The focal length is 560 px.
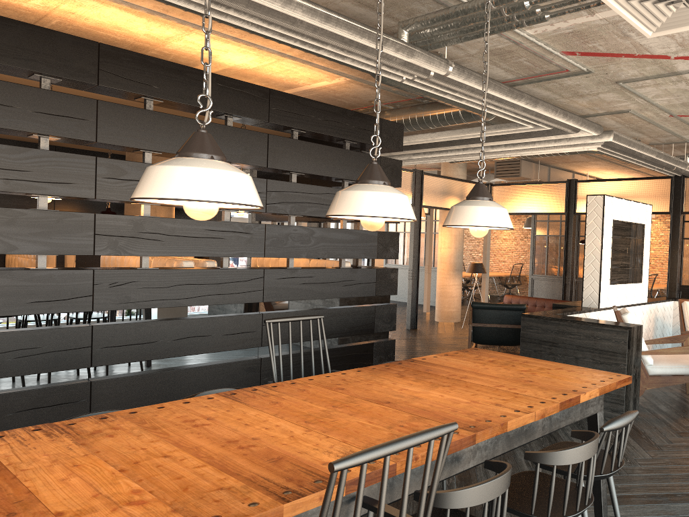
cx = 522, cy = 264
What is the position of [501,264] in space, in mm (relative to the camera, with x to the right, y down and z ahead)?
(-624, 2, 17098)

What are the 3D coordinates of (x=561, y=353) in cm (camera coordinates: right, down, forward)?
(37, 83, 525)

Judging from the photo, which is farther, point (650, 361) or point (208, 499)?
point (650, 361)

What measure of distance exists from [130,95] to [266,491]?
12.6 ft

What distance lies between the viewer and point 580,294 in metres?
11.2

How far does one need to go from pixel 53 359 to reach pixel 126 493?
3.06 m

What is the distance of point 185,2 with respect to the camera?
306 cm

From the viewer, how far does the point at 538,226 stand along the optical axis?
38.6 feet

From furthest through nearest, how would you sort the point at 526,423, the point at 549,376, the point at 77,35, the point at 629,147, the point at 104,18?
the point at 629,147 > the point at 77,35 > the point at 104,18 > the point at 549,376 > the point at 526,423

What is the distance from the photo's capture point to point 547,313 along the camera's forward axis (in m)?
5.62

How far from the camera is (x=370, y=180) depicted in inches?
87.2

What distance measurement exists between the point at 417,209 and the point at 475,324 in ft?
11.4

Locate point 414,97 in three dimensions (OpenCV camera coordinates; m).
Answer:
(-1.19, -1.85, 6.20)

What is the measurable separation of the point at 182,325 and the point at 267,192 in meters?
1.27

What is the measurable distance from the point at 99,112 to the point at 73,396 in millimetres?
1935

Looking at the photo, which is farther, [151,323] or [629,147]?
[629,147]

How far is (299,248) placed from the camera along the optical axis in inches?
200

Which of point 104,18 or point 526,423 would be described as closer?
point 526,423

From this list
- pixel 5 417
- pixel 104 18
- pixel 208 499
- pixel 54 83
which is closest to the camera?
pixel 208 499

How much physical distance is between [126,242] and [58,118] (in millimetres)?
888

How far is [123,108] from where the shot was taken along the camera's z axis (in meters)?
3.93

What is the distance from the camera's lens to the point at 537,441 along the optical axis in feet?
14.0

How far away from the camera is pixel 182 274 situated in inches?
169
